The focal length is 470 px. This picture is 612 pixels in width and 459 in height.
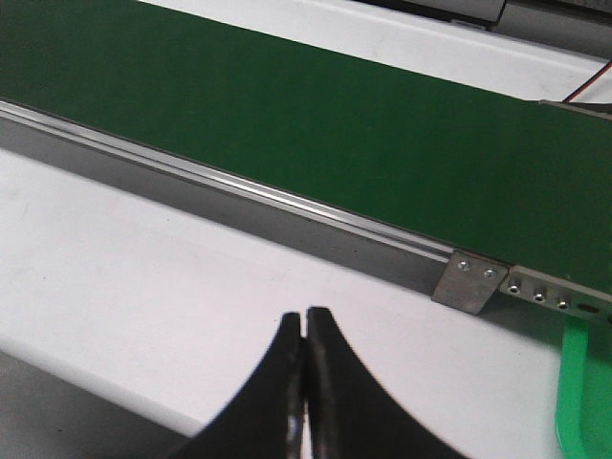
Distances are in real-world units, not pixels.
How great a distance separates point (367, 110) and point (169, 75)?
0.515 feet

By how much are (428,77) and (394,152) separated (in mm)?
84

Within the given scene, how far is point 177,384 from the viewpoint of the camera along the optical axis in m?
0.307

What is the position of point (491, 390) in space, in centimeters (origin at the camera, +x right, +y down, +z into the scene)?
(12.2, 11.2, 30.9)

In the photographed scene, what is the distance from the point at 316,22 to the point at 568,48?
0.880 feet

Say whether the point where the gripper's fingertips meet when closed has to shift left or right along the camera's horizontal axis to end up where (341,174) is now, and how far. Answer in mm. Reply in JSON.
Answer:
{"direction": "right", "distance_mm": 23}

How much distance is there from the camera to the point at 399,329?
330 mm

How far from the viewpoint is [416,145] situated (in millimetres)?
332

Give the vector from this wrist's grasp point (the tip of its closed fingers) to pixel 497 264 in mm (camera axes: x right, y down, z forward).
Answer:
(113, -5, 165)

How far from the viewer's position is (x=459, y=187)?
0.311 m

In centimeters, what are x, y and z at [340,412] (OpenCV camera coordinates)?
(0.6, 2.9, 7.1)

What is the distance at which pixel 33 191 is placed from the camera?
0.390 meters

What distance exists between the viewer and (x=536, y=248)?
28.6cm

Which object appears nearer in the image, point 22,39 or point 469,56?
point 22,39

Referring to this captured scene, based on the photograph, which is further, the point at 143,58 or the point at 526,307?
the point at 143,58

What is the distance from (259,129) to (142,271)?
0.446 feet

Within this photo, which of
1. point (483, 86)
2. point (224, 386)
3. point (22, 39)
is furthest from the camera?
point (483, 86)

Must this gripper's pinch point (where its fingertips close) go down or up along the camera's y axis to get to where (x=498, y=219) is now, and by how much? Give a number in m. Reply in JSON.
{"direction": "up", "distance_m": 0.031}

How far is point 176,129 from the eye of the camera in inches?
13.36

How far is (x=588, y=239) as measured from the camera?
0.290 metres

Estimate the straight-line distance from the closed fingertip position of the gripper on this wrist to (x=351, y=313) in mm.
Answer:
225

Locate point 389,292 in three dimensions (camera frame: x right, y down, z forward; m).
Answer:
(0.064, 0.054, 0.346)

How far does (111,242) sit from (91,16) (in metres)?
0.202

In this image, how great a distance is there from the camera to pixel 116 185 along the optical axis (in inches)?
15.51

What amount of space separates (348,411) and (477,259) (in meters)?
0.235

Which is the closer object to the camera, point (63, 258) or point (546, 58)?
point (63, 258)

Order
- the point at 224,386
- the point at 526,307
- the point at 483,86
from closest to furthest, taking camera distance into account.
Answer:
the point at 224,386 < the point at 526,307 < the point at 483,86
